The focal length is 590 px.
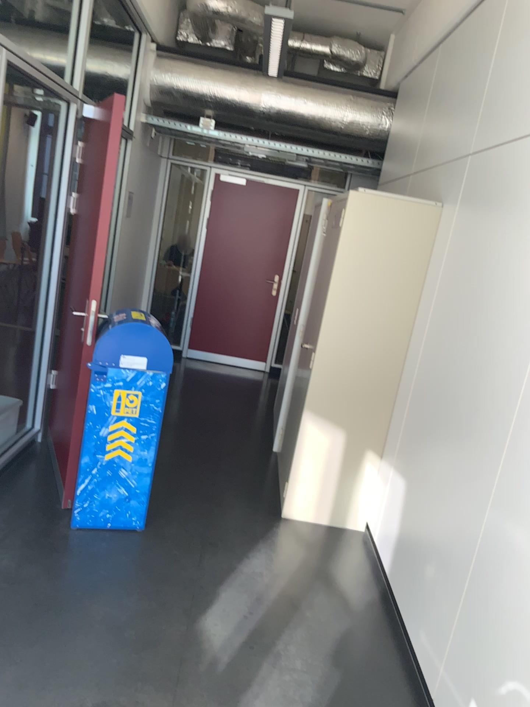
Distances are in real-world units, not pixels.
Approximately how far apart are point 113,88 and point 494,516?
2611 millimetres

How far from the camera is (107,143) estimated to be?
2867 mm

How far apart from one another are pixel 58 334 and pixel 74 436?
0.64 meters

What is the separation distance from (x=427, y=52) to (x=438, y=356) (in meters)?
2.37

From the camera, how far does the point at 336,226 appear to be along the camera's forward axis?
156 inches

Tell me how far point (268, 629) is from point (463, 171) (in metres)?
2.28

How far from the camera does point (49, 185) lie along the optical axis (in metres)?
3.50

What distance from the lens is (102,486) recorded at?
2.94m

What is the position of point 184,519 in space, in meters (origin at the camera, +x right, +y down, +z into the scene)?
(-0.45, 0.92, 3.25)

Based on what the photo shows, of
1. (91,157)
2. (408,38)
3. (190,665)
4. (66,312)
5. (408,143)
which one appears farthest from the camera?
(408,38)

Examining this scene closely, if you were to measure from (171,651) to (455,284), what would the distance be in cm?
195

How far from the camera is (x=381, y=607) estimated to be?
2.77 meters

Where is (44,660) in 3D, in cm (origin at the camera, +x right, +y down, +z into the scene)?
(-79, 110, 211)

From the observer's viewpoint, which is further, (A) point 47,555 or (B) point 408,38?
(B) point 408,38

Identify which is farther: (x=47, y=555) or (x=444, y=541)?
(x=47, y=555)

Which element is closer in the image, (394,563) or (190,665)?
(190,665)

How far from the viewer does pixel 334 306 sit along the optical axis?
3.25m

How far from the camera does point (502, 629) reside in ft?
5.76

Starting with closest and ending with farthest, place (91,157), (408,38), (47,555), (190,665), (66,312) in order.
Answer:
(190,665) → (47,555) → (91,157) → (66,312) → (408,38)

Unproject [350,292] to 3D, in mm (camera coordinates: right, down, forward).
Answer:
(460, -319, 3223)

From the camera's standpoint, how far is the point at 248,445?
4.53 metres

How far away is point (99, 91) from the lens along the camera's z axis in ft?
9.73

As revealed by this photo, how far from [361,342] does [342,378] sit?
229mm
